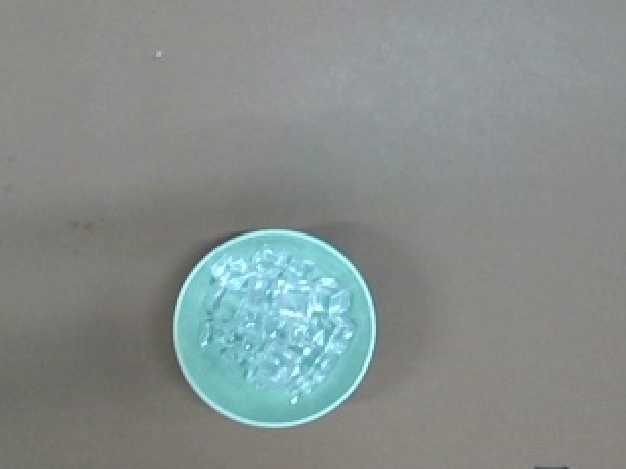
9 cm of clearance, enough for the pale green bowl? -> no
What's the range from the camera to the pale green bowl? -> 54.0 cm
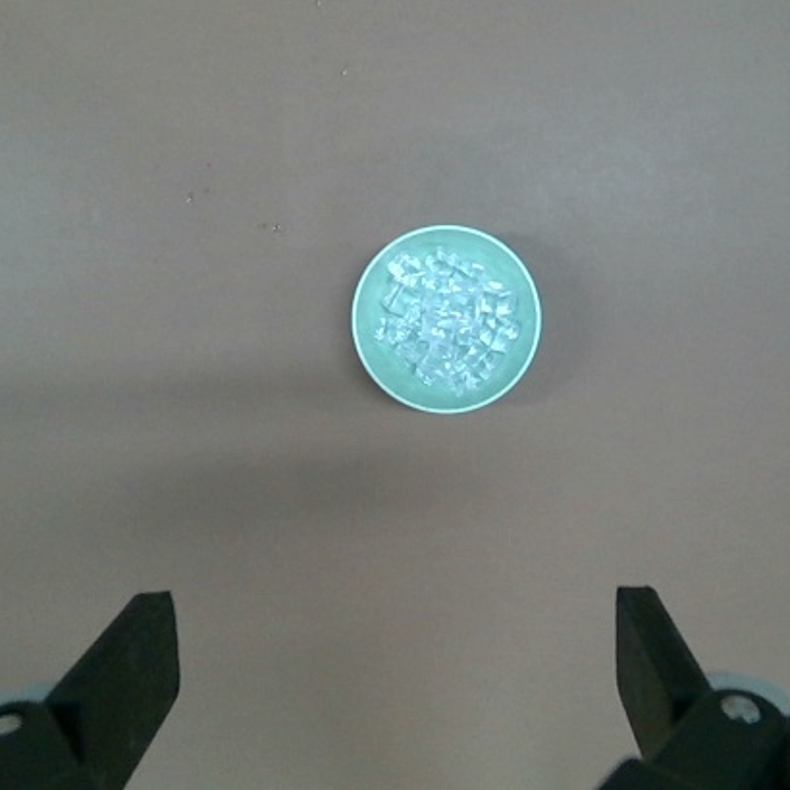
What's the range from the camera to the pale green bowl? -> 55.1 cm
